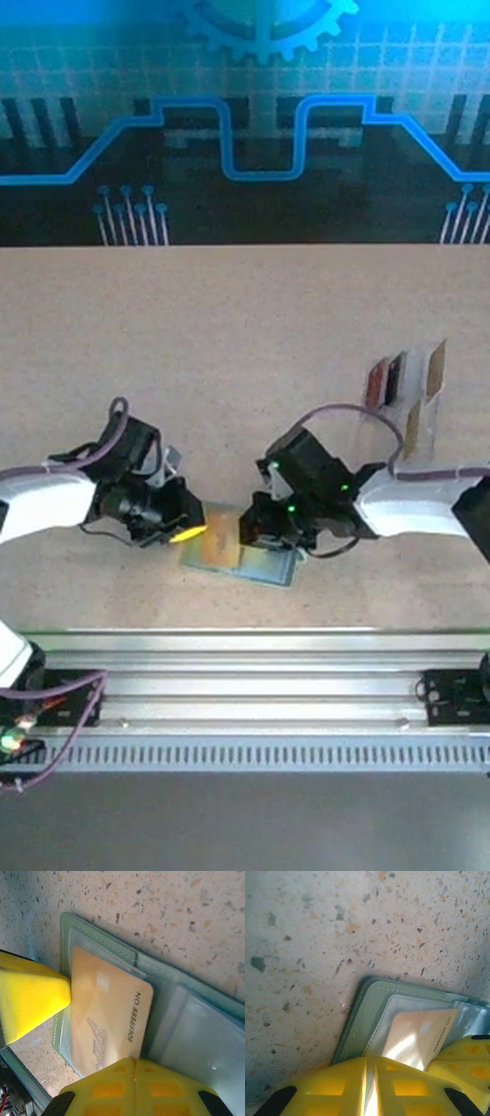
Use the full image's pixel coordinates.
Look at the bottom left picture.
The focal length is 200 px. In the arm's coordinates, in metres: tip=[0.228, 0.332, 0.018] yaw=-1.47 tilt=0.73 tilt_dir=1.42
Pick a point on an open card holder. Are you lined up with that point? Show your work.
Open card holder: at (91, 934)
Going straight down, the gripper lands at: (138, 1067)
Gap right in the image ≈ -0.031 m
Gap up in the image ≈ 0.060 m
Image right, in the arm's axes = (cos(yaw), sin(yaw)) = (cos(-1.47), sin(-1.47)) = (0.101, -0.995)
Image up, in the arm's axes = (-sin(yaw), cos(yaw)) = (0.995, 0.101)
Move = gap right * image right + gap up * image up = -0.031 * (0.101, -0.995) + 0.060 * (0.995, 0.101) = (0.057, 0.037) m
Target = tip + move = (0.228, 0.332) + (0.057, 0.037) = (0.285, 0.369) m
Length of the move = sqrt(0.057^2 + 0.037^2) = 0.068 m
Lined up (within 0.02 m)? 0.068 >= 0.02, so no
